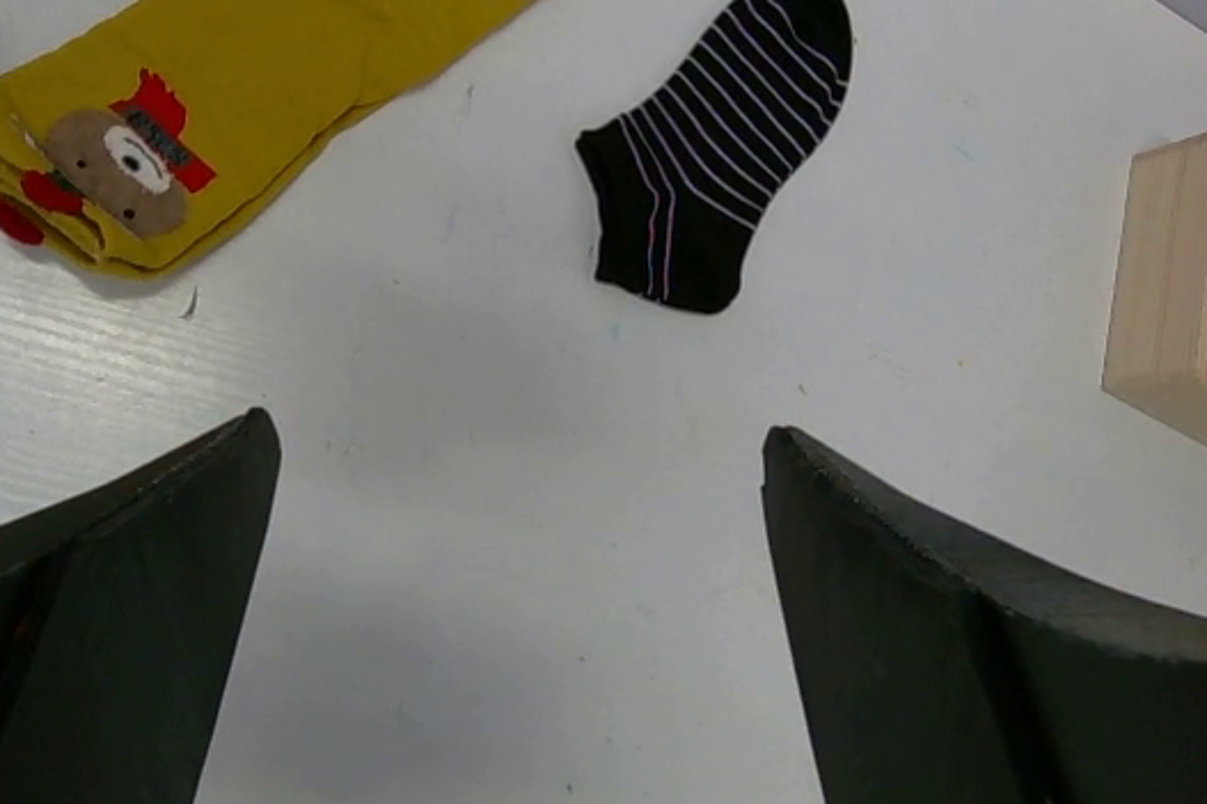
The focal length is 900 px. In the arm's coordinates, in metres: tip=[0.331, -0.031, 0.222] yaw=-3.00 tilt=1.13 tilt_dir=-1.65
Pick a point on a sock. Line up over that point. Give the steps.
Sock: pixel (685, 170)
Going straight down, the gripper lands at: (308, 480)
Gap right in the image: about 0.161 m
Gap up in the image: about 0.148 m
Image right, in the arm's axes = (cos(yaw), sin(yaw)) = (cos(-3.00), sin(-3.00)) = (-0.990, -0.141)
Image up, in the arm's axes = (-sin(yaw), cos(yaw)) = (0.141, -0.990)
Move = gap right * image right + gap up * image up = 0.161 * (-0.990, -0.141) + 0.148 * (0.141, -0.990) = (-0.139, -0.169) m
Target = tip + move = (0.331, -0.031) + (-0.139, -0.169) = (0.192, -0.200) m
Distance to move = sqrt((-0.139)^2 + (-0.169)^2) = 0.219 m
Lined up already (within 0.02 m)? 0.219 >= 0.02, so no
